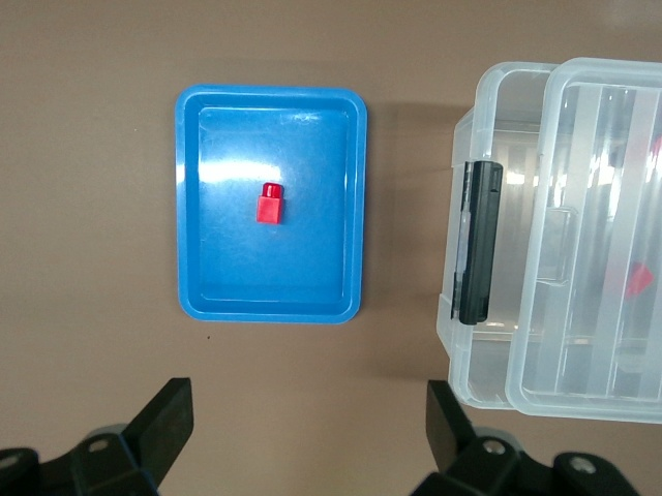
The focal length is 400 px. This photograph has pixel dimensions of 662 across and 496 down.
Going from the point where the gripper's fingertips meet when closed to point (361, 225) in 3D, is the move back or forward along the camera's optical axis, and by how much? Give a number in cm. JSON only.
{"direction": "forward", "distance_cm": 40.7}

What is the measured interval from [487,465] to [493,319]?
1.866ft

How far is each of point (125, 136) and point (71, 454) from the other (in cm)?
57.2

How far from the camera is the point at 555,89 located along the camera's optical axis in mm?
422

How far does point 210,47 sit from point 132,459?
59.0 centimetres

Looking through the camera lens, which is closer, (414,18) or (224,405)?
(414,18)

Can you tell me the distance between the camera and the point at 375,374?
0.633 metres

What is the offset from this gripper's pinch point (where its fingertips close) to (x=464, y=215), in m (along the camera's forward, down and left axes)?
(0.281, -0.103, -0.156)

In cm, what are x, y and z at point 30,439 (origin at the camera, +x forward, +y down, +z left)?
(63.5, 29.9, 48.5)

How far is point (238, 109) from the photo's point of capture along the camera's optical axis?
1.878 feet

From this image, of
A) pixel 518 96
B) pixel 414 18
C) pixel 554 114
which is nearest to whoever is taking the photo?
pixel 554 114

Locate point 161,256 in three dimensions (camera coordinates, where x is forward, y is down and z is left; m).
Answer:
(0.600, 0.006, 0.259)

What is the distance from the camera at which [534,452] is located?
0.658 metres

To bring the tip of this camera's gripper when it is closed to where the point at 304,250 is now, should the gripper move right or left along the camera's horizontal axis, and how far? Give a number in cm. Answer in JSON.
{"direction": "left", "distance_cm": 3.4}

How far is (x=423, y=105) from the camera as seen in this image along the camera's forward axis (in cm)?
58.0

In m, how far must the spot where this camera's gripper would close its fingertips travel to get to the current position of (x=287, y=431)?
0.534

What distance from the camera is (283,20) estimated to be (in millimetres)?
560

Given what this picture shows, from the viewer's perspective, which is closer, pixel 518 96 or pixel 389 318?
pixel 518 96

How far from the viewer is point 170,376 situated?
0.626m

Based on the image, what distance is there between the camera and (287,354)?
626mm

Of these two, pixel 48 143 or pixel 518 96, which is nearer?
pixel 518 96

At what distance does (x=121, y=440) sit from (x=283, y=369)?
53.7cm

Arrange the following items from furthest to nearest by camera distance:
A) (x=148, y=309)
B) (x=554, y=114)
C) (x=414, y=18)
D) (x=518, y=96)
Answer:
(x=148, y=309) > (x=414, y=18) > (x=518, y=96) > (x=554, y=114)

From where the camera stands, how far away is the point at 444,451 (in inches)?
4.90

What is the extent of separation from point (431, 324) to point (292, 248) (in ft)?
0.810

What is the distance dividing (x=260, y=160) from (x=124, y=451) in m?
0.517

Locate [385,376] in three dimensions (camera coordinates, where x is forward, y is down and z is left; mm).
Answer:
(634, 197, -81)
